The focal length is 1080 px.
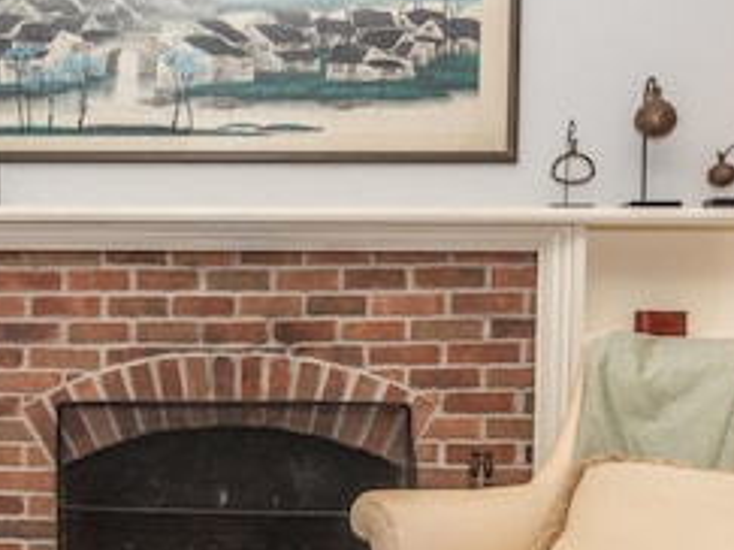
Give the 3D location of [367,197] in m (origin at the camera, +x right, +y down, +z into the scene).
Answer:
(0.01, -0.22, 3.17)

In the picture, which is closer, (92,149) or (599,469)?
(599,469)

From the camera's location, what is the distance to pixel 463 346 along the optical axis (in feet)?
9.84

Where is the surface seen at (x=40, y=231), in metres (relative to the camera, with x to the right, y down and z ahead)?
(-0.87, -0.11, 3.06)

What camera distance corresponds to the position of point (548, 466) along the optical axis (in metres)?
2.40

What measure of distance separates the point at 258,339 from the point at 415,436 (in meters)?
0.52

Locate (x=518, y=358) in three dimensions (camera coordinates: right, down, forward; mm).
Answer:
(425, 234, 2973)

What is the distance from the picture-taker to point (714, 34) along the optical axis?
310 cm

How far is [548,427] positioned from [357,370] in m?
0.56

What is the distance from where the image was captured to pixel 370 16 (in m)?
3.19

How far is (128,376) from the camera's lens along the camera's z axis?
3.08 metres

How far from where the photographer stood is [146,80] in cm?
325

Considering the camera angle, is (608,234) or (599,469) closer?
(599,469)

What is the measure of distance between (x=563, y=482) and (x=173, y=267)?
1321 mm

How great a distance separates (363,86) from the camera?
3182 millimetres

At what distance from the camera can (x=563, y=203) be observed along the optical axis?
3106 mm

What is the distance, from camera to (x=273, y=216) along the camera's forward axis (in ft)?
9.45

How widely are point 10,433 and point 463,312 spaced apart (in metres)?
1.30

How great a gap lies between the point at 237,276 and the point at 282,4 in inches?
31.3

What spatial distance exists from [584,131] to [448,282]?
60 centimetres

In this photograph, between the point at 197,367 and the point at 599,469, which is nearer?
the point at 599,469
